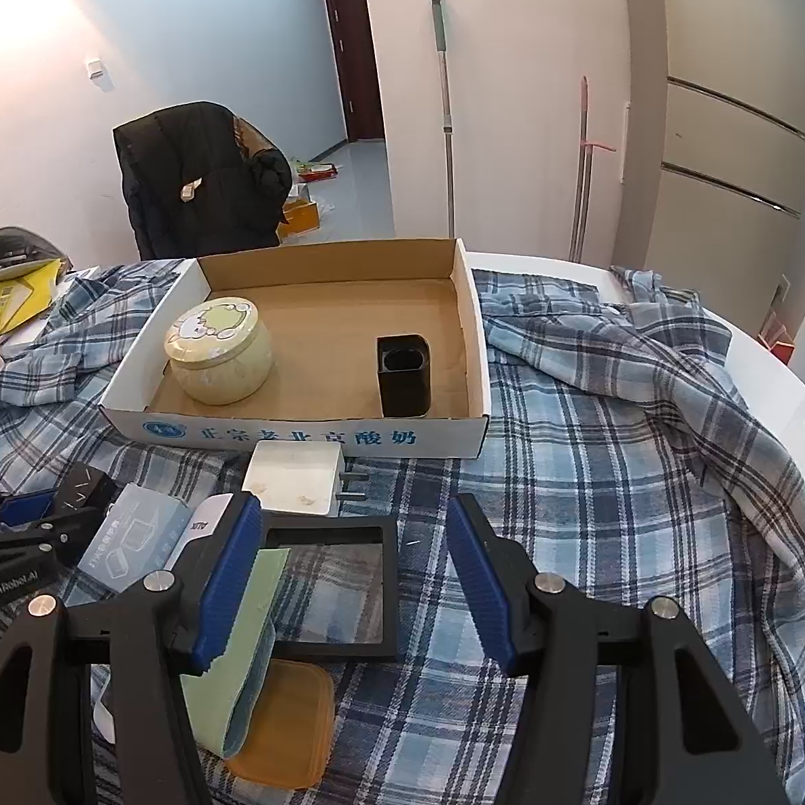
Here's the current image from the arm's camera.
<question>If a background remover erased everything farther away than the nearer of the black cup and the orange lid, would the black cup be erased?</question>
<answer>yes</answer>
<question>Sweeping a ruler's edge top-to-bottom across the picture, which object does it meet first, the orange lid or the black cup?</question>
<answer>the black cup</answer>
<question>With y measured downward from the top of the image, whose center has the higher y number, the orange lid or the black cup?</question>
<answer>the orange lid</answer>
